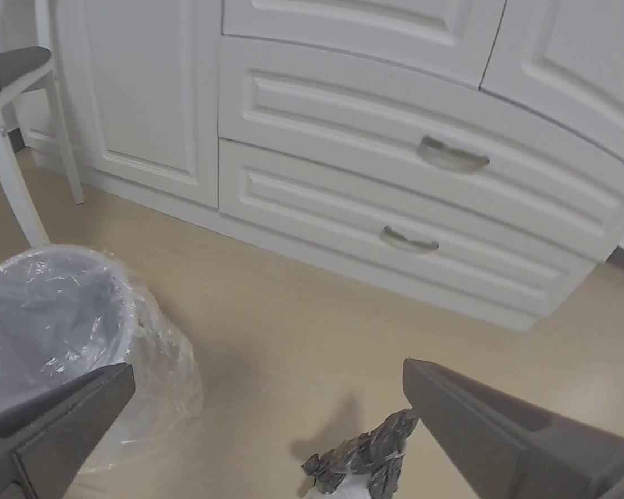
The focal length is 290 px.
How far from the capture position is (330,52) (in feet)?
1.193

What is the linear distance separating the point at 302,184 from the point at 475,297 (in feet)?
1.463

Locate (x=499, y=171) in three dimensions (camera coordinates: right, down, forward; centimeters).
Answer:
(29.7, -11.5, 41.4)

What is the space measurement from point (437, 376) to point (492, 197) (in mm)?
464

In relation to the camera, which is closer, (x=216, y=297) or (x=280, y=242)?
(x=216, y=297)

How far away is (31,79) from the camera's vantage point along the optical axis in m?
0.292

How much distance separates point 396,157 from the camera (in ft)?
1.462

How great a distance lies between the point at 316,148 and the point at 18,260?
1.524 ft

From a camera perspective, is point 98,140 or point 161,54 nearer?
point 161,54

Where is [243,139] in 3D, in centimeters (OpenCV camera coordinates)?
(-11.9, -19.8, 49.0)

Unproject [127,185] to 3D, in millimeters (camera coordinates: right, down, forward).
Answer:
(-486, -166, 663)

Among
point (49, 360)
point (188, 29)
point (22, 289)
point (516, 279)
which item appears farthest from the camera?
point (516, 279)

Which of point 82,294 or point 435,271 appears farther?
point 435,271

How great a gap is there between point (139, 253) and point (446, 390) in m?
0.671

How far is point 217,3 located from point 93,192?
652mm

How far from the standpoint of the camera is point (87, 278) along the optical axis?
27.6cm

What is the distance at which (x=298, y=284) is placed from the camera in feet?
2.070

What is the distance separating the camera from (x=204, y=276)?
1.937 feet

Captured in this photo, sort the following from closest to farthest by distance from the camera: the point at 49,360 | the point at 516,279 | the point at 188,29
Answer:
1. the point at 49,360
2. the point at 188,29
3. the point at 516,279

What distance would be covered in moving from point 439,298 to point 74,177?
95.4 centimetres

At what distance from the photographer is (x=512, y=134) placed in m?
0.375

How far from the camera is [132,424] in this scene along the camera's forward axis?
0.212 m

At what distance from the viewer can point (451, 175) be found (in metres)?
0.442
